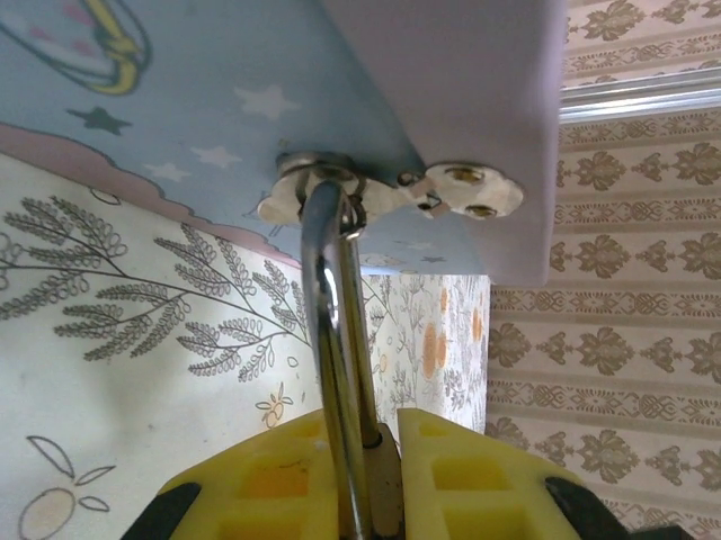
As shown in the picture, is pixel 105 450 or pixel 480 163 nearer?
pixel 480 163

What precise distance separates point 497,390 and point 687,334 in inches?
10.49

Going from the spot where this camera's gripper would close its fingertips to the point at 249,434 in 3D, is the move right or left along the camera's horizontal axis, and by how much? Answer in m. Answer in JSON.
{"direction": "left", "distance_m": 0.033}

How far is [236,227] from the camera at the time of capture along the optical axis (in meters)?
0.091

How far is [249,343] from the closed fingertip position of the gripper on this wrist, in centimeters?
4.4

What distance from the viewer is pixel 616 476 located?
1.890 feet

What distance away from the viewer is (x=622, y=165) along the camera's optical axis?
2.229 ft

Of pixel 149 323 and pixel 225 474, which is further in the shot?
pixel 149 323

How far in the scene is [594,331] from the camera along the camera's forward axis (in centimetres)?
63.3

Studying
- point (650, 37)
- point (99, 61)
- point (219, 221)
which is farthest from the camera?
point (650, 37)

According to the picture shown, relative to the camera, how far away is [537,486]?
0.061 meters

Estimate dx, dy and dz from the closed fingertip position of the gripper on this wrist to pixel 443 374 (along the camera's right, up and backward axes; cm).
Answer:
(6.1, -4.9, -25.8)

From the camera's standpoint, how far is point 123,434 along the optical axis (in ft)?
0.273

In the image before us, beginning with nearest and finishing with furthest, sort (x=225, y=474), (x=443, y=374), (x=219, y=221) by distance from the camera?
(x=225, y=474) → (x=219, y=221) → (x=443, y=374)

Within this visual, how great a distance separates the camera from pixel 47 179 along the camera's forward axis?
0.231 feet

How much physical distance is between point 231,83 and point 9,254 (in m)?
0.049

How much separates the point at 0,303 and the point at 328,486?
0.182 feet

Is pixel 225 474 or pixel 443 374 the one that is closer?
pixel 225 474

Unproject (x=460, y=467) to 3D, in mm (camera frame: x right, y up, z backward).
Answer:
(16, -32, -71)

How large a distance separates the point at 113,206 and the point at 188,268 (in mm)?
22

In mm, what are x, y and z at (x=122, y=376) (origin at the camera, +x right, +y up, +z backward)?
(-46, -20, -83)

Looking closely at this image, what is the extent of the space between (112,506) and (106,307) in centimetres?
3.7

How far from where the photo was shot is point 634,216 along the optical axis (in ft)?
2.146

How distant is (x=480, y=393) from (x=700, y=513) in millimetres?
305

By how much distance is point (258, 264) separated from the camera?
12.3 centimetres

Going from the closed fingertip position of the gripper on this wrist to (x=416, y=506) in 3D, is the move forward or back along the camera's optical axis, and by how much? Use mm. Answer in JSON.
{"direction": "back", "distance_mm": 36}

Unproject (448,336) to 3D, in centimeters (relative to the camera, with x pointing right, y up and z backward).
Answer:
(7.1, -5.6, -37.1)
